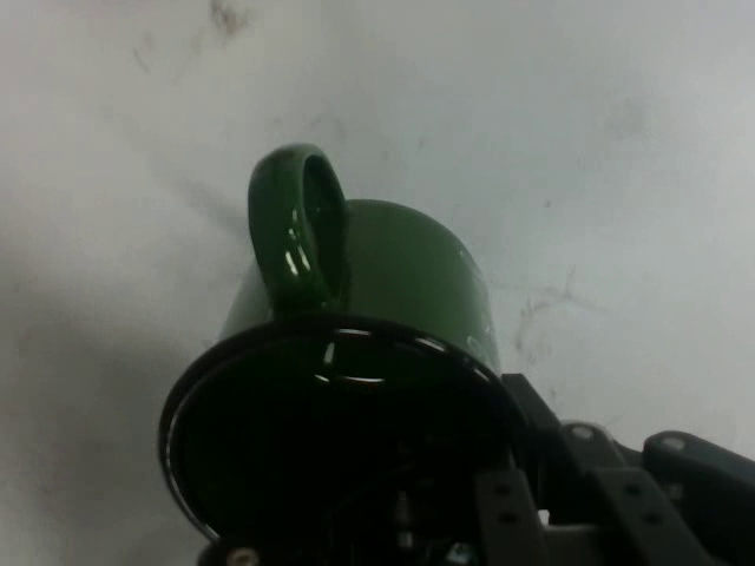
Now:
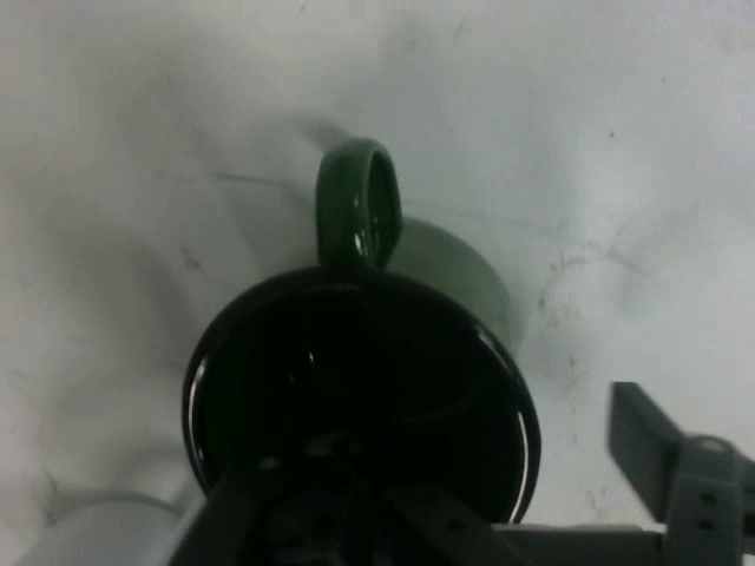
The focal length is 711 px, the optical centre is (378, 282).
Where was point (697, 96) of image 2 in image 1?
[604, 167]
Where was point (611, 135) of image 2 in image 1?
[548, 203]
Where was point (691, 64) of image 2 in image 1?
[595, 146]
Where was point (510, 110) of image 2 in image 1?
[469, 195]
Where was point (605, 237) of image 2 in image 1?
[559, 283]
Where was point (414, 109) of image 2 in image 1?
[395, 203]
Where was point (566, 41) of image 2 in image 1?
[502, 141]
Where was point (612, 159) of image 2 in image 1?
[552, 222]
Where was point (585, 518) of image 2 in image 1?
hidden
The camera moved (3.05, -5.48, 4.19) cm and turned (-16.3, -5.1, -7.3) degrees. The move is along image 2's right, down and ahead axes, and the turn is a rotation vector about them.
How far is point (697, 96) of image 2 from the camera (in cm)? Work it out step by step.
Same point in image 1: (604, 167)
Lens distortion: small
Without the rotation = (604, 167) rotated by (16.3, 5.1, 7.3) degrees = (729, -26)
Disparity in y = -26 - 96 = -122 px
Pixels from centre = -26 - 282 = -308 px
Depth = (focal length · move down - pixels from centre · move ahead) / disparity = (711 · (-5.48) - (-308) · 4.19) / (-122) = (-3896.28 - (-1290.52)) / (-122) = -2605.76 / (-122) = 21.4 cm
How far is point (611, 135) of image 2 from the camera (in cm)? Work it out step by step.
Same point in image 1: (548, 203)
Lens distortion: small
Without the rotation = (548, 203) rotated by (16.3, 5.1, 7.3) degrees = (655, 10)
Disparity in y = 10 - 135 = -125 px
Pixels from centre = 10 - 282 = -272 px
Depth = (focal length · move down - pixels from centre · move ahead) / disparity = (711 · (-5.48) - (-272) · 4.19) / (-125) = (-3896.28 - (-1139.68)) / (-125) = -2756.6 / (-125) = 22.1 cm
